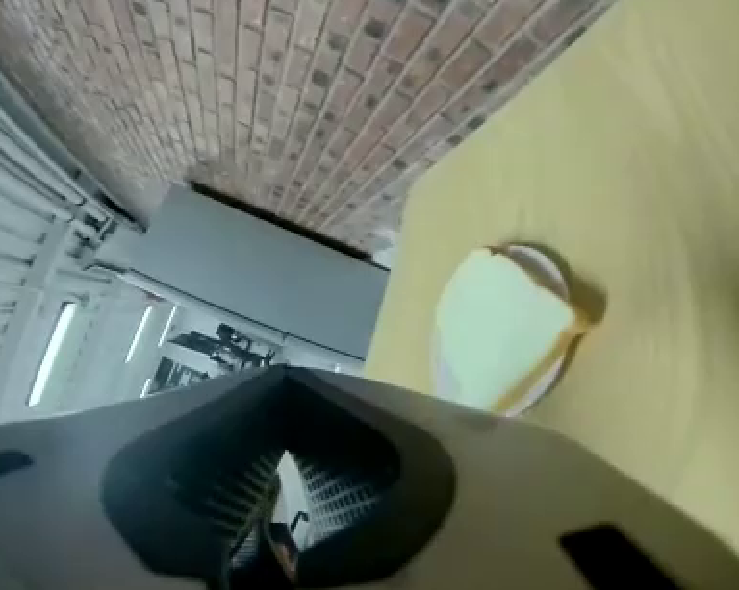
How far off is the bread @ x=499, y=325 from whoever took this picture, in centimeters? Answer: The bread @ x=499, y=325 sits about 27.0 centimeters away.
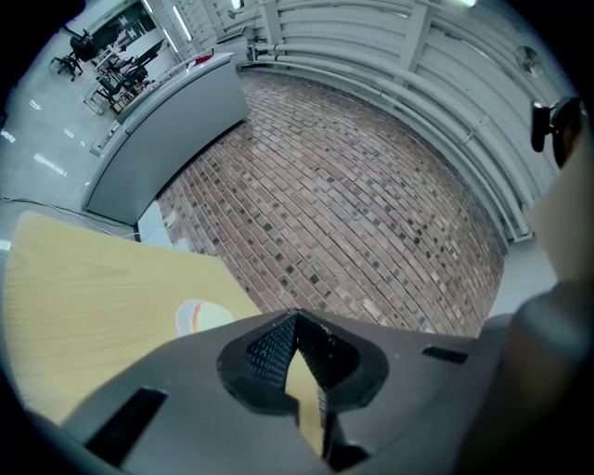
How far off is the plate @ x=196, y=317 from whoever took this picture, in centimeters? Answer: The plate @ x=196, y=317 sits about 24.1 centimeters away.
